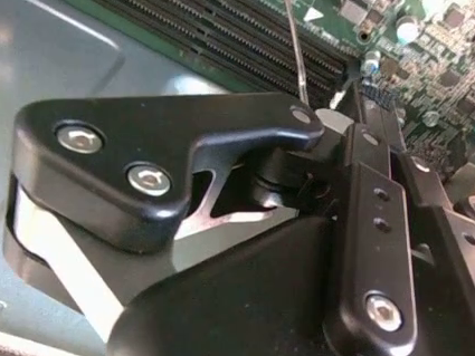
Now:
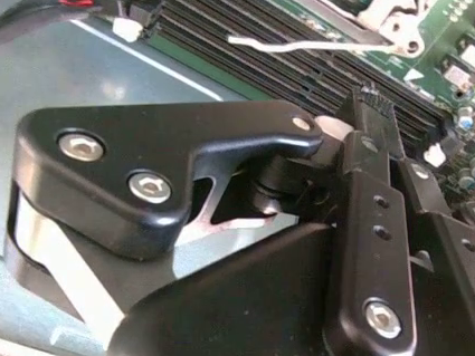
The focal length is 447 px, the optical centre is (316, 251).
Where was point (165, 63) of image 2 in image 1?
[52, 4]
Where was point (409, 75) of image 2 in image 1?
[309, 15]
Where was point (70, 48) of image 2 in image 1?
out of view
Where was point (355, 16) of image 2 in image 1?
out of view
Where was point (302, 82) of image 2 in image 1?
[196, 23]
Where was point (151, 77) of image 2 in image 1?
[33, 17]
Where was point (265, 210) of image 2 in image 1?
moved
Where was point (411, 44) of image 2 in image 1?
out of view
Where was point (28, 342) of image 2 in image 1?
out of view
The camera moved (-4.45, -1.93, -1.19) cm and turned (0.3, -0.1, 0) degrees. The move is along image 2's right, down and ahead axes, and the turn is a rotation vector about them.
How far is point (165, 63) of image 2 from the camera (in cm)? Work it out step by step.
Same point in image 1: (52, 4)
Lens distortion: too large to triangulate
Estimated depth ≈ 20.1 cm
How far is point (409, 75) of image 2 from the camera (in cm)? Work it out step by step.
Same point in image 1: (309, 15)
Lens distortion: small
Corrected for the turn = (309, 15) rotated by (-0.3, 0.1, 0) degrees = (310, 18)
Shift in x = 310 − 409 = -99 px
Pixels from centre = 310 − 316 = -6 px
Depth = (focal length × move right − pixels from centre × move ahead) / shift = (447 × (-4.45) − (-6) × (-1.19)) / (-99) = (-1989.15 − 7.14) / (-99) = -1996.29 / (-99) = 20.2 cm
